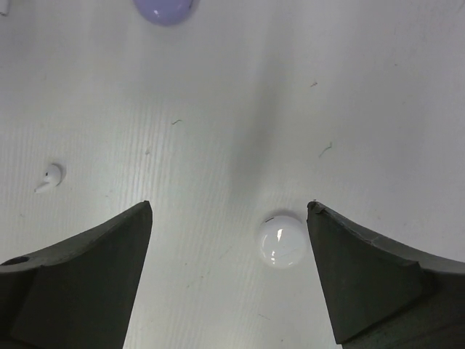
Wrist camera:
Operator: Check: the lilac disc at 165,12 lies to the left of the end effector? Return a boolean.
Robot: true
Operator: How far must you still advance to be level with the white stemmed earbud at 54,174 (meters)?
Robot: Measured along the approach axis, the fingertips are short of the white stemmed earbud at 54,174 by 0.082 meters.
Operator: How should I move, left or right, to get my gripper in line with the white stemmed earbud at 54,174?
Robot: To line up with the white stemmed earbud at 54,174, the gripper must shift left.
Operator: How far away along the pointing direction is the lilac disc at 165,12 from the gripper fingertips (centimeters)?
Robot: In the gripper's forward direction, the gap from the tips to the lilac disc at 165,12 measures 15.7 centimeters.
